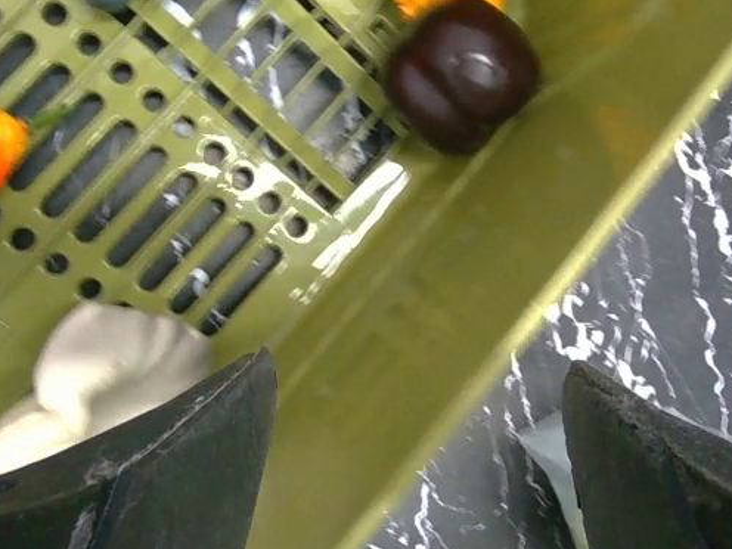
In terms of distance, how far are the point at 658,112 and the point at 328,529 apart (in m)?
0.149

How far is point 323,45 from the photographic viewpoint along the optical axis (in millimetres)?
290

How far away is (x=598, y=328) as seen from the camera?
1.177ft

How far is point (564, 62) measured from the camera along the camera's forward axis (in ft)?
0.846

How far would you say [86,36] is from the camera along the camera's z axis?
27.5 centimetres

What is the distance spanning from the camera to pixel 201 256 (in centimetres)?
29.1

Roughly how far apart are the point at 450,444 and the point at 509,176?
0.170 m

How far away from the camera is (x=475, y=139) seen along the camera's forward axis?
0.263 meters

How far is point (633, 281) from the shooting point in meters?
0.362

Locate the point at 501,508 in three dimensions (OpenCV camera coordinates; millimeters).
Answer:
(77, 134, 355)

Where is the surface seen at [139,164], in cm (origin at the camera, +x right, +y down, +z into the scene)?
(-9.6, -4.7, 28.2)

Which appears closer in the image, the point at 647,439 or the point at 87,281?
the point at 647,439

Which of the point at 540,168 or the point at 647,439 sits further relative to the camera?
the point at 540,168

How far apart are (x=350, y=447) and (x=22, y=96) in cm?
20.0

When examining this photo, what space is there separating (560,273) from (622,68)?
0.314 feet

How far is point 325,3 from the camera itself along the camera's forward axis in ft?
0.950

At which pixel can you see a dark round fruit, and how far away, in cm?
[462,71], 24.9 cm

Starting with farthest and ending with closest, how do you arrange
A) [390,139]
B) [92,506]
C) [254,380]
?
1. [390,139]
2. [254,380]
3. [92,506]
